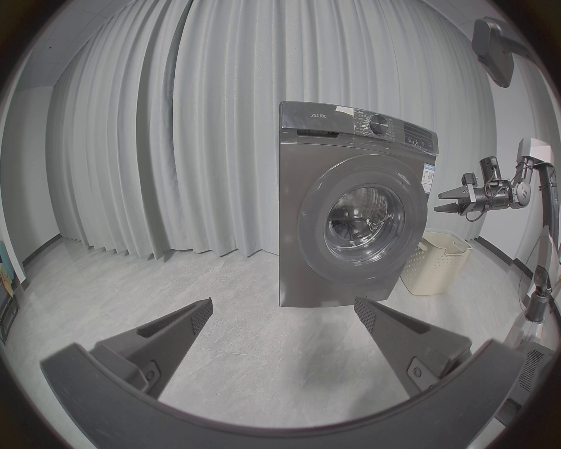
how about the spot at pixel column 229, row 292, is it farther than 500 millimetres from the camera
Yes.

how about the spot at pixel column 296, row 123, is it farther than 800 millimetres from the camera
No.

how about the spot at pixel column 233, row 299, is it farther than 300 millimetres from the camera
Yes.

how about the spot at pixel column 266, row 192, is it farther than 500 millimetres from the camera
Yes.

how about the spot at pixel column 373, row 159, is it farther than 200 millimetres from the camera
Yes.

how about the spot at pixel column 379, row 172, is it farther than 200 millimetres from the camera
Yes.

